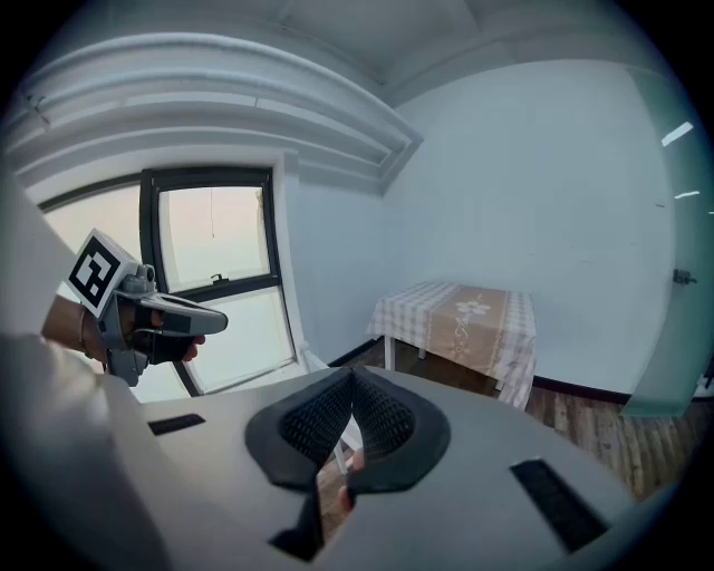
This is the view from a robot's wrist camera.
* **closest between the spot at x=256, y=255 and the table located at x=457, y=325:** table located at x=457, y=325
* **point-to-point distance the spot at x=293, y=357–the table located at x=457, y=325 (centimeters):** 142.3
* **the spot at x=230, y=174 z-depth (centimeters):** 88.5
* **the spot at x=383, y=152 camera depth (centimeters):** 137.3
* **the spot at x=383, y=152 distance from the spot at x=380, y=293 (centimeters):** 141.8
* **distance from camera to the spot at x=308, y=337 (centimeters):** 117.1
* **nearer the camera, the spot at x=293, y=357 or the spot at x=471, y=299:** spot at x=471, y=299
* **measured depth of the spot at x=380, y=293 (centimeters):** 171.2
